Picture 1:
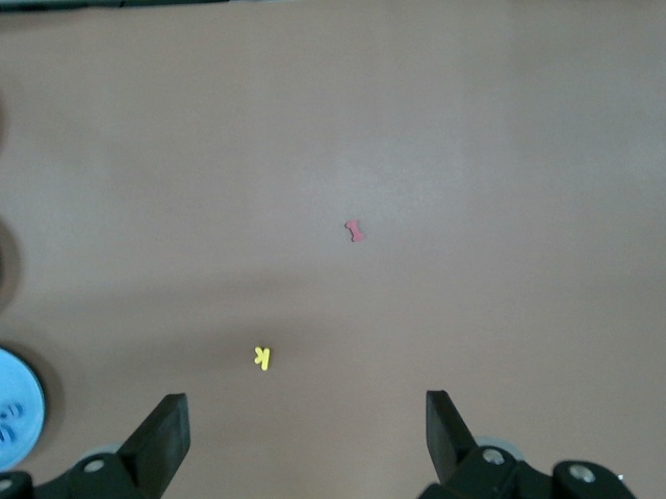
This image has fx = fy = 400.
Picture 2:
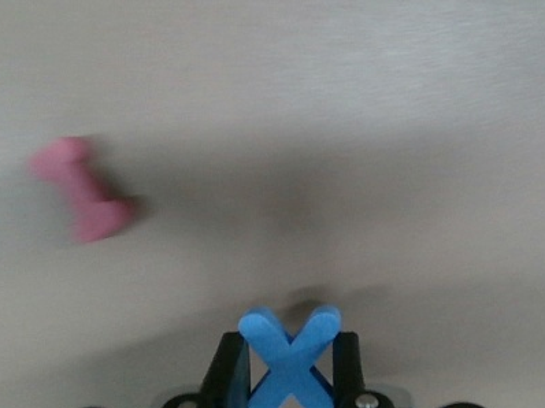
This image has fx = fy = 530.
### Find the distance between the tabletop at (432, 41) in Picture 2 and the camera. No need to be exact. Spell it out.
Six inches

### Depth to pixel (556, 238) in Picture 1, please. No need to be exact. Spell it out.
Twenty-five inches

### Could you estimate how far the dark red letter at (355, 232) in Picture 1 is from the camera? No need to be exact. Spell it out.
Twenty-four inches

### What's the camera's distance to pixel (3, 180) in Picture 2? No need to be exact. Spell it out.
Seven inches

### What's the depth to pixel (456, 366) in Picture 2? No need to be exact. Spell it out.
Seven inches

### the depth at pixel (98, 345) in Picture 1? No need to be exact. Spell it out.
Twenty-four inches

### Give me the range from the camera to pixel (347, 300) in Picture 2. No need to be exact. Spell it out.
Seven inches

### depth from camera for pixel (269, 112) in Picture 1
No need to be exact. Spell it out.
Twenty-four inches

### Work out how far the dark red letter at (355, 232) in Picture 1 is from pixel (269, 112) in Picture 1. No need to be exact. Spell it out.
Nine inches

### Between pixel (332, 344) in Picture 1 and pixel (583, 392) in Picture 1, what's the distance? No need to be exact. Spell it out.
Seventeen inches

